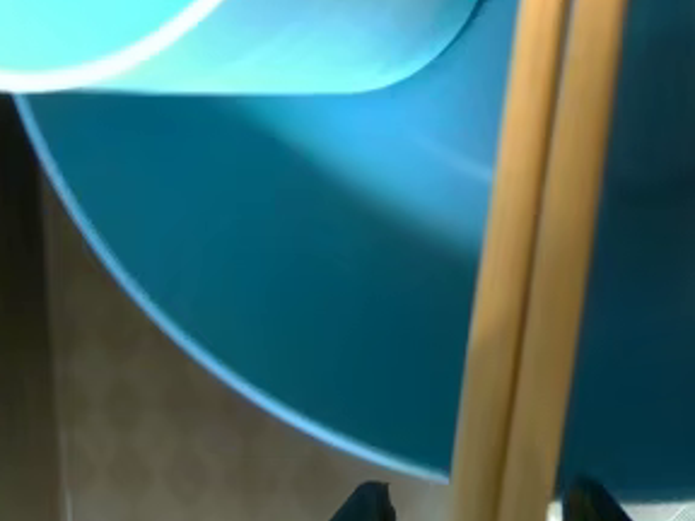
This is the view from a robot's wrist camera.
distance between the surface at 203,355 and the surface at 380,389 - 1.1 inches
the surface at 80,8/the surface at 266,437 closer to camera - the surface at 80,8
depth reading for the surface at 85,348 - 8.1 inches
